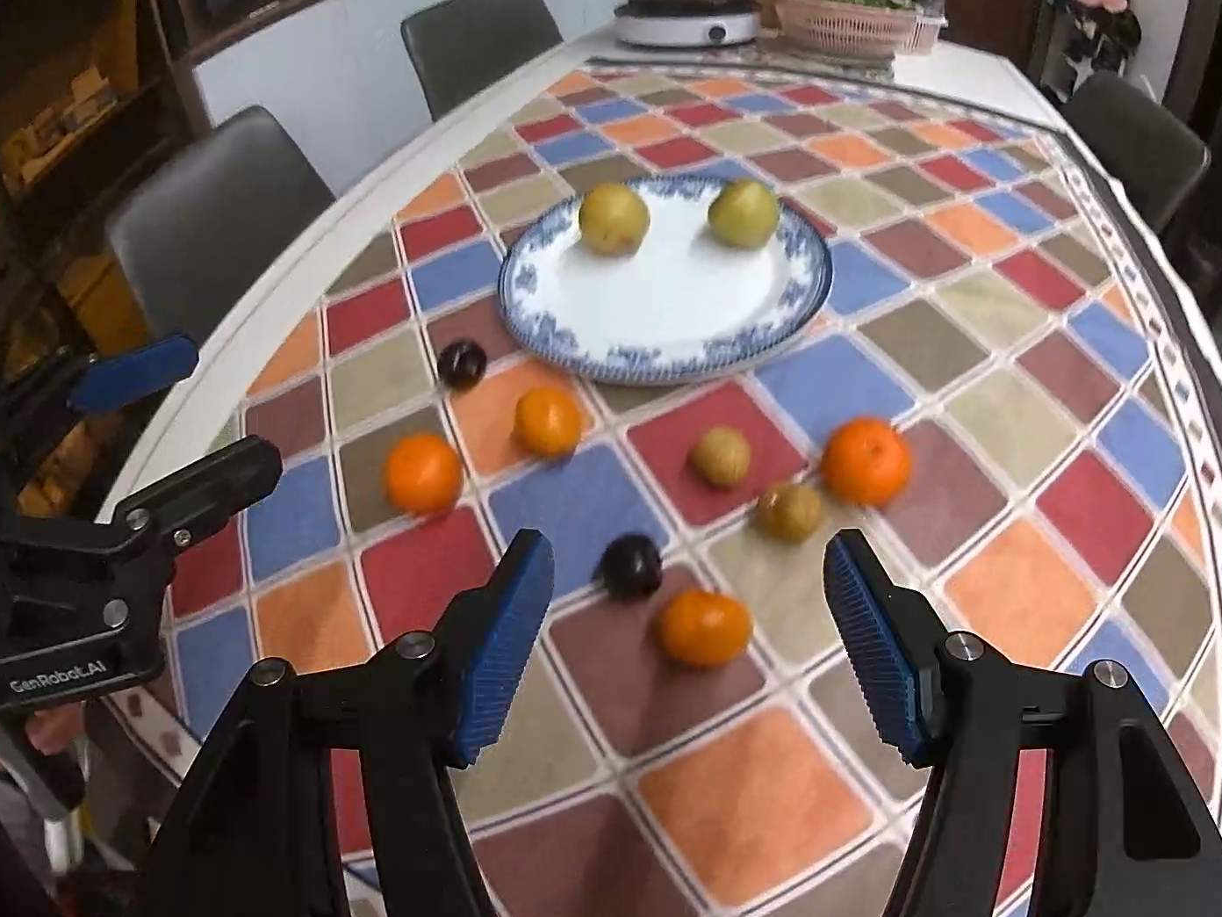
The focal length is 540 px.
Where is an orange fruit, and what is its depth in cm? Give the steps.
Pixel: (867, 464)
Edge pixels: (833, 495), (896, 432)
Span in the image = sqrt((896 - 833)^2 + (495 - 432)^2) = 89 px
True span: about 4.0 cm
Distance = focal length * true span / span in the image = 540 * 4.0 / 89 = 24.3 cm
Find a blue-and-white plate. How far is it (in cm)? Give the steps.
Pixel: (687, 309)
Edge pixels: (498, 299), (830, 260)
Span in the image = sqrt((830 - 498)^2 + (299 - 260)^2) = 334 px
True span: about 21.4 cm
Distance = focal length * true span / span in the image = 540 * 21.4 / 334 = 34.6 cm
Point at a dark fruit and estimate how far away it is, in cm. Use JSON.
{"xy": [628, 566], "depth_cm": 20.5}
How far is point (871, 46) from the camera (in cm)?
64.3
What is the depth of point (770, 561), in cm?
22.7
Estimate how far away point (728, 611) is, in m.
0.188
